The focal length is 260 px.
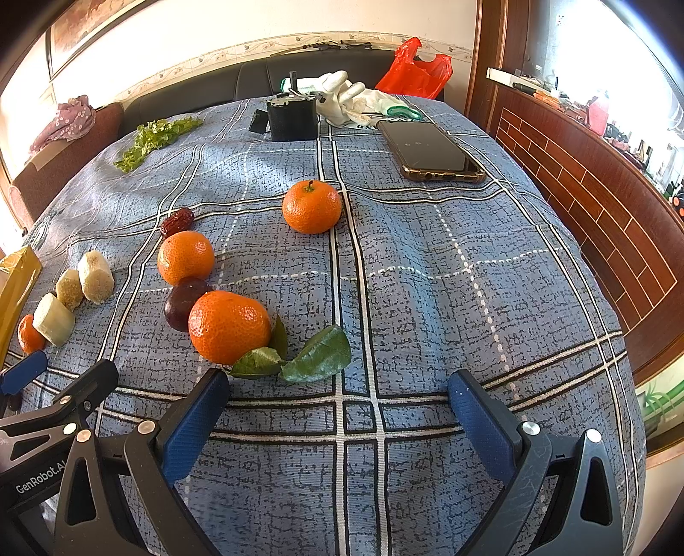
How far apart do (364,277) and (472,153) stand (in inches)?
8.11

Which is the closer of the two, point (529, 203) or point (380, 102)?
point (529, 203)

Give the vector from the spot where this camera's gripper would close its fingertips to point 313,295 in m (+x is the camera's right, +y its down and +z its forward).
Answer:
(-0.014, -0.036, 0.007)

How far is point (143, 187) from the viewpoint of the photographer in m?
0.231

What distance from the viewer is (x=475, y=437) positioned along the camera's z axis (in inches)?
2.92

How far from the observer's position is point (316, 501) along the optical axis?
77mm

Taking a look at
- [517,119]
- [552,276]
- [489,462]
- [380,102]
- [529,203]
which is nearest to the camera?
[489,462]

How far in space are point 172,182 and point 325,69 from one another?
49.21 inches

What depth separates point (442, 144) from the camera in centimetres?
22.9

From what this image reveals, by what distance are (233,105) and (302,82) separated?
27.1 cm

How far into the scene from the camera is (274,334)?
116 mm

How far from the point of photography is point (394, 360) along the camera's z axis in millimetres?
111

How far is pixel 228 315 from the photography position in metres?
0.099

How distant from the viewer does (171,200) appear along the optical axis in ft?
0.673

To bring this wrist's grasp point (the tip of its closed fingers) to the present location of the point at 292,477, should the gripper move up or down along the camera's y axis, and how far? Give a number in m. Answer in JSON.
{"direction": "down", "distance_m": 0.034}

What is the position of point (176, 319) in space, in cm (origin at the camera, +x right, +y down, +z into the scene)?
(-8.1, 1.2, 11.4)

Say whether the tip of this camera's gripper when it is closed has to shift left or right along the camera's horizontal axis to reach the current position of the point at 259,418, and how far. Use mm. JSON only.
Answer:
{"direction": "left", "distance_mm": 34}

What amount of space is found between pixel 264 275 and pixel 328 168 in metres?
0.123

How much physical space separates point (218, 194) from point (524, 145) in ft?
3.406

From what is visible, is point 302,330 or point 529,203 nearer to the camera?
point 302,330

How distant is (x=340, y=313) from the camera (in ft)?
0.421

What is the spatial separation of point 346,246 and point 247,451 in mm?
123

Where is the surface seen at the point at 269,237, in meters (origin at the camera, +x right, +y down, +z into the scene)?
(-0.046, -0.039, 0.168)

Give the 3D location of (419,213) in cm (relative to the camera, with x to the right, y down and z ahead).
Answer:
(5.8, -5.8, 17.6)

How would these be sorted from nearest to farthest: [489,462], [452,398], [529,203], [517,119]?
[489,462] → [452,398] → [529,203] → [517,119]

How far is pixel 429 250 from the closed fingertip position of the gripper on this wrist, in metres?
0.087

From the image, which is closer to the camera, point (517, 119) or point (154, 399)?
point (154, 399)
